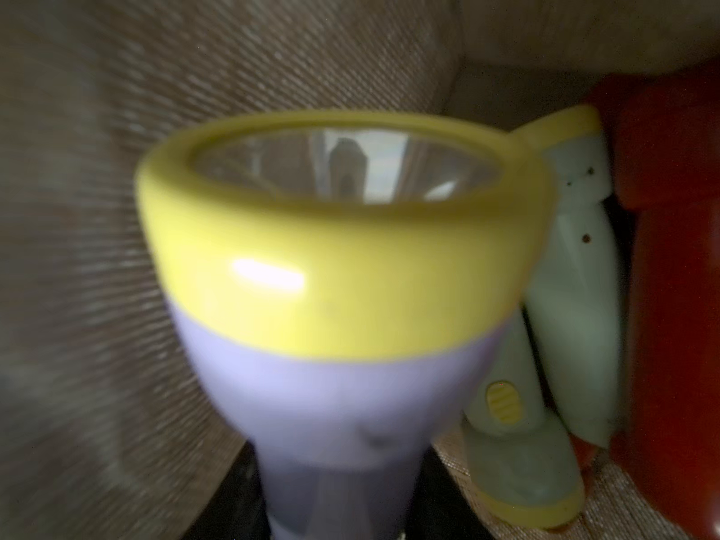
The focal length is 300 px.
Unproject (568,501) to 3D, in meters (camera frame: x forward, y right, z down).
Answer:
(0.127, 0.082, 0.086)

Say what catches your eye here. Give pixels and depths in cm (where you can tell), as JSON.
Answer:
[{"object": "pale green flashlight", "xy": [578, 303], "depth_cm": 12.0}, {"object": "lilac flashlight", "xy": [334, 327]}, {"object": "red flashlight", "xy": [708, 280]}]

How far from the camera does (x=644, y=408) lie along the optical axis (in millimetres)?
108

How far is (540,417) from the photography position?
135 millimetres

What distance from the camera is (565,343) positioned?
0.410ft

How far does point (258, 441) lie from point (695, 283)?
0.426 feet

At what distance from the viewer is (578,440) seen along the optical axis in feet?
0.450

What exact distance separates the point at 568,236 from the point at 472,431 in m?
0.088

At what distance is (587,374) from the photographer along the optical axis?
0.123 metres

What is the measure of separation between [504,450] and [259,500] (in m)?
0.107

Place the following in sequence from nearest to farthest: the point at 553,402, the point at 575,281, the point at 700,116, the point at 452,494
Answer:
the point at 452,494 < the point at 700,116 < the point at 575,281 < the point at 553,402

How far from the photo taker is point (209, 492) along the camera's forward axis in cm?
10.1

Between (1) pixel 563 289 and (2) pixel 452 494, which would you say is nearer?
(2) pixel 452 494

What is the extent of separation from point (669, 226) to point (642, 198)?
0.036ft

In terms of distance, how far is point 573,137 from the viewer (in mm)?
109

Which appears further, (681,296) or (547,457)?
(547,457)

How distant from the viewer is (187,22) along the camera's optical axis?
0.166 feet

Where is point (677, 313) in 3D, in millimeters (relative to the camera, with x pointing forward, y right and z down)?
(100, 97, 13)
